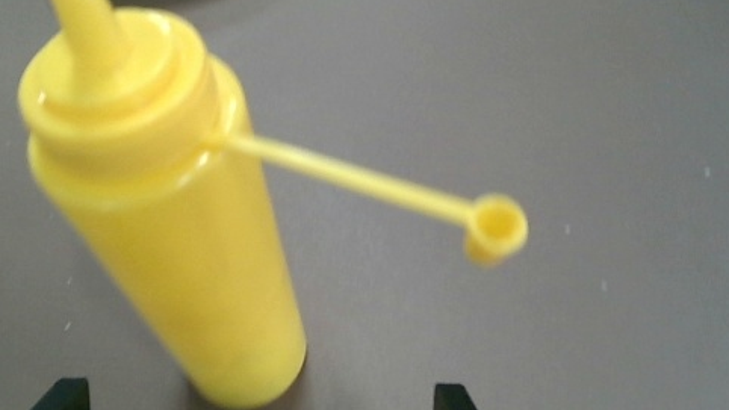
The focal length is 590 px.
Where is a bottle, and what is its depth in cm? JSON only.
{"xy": [126, 97], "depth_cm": 10.4}
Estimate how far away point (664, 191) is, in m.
0.260
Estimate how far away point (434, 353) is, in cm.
22.7
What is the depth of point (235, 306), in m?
0.156
